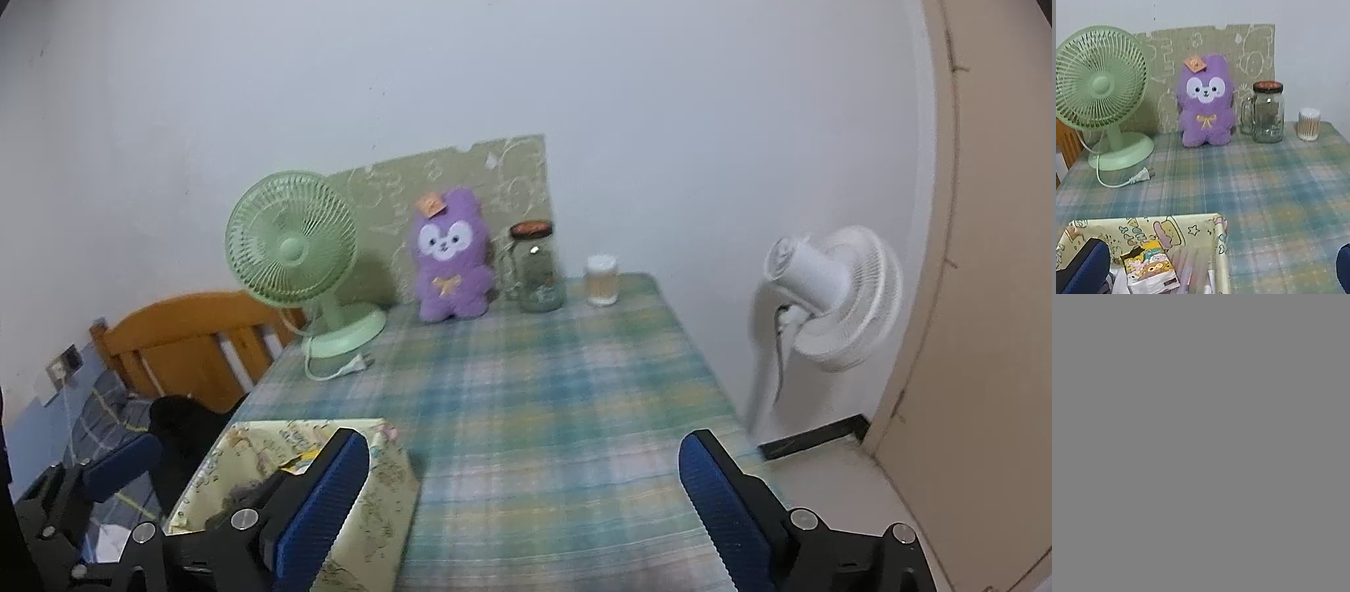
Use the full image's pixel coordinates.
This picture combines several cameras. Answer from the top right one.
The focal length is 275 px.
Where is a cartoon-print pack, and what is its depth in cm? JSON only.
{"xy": [1152, 268], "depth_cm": 25.7}
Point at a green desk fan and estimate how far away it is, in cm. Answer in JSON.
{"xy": [1099, 88], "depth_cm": 46.1}
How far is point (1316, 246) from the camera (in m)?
0.380
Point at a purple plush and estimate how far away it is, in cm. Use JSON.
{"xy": [1206, 108], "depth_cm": 62.8}
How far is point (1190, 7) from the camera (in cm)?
59.3
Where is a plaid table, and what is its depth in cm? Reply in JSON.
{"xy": [1285, 208], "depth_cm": 46.1}
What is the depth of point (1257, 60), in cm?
68.0
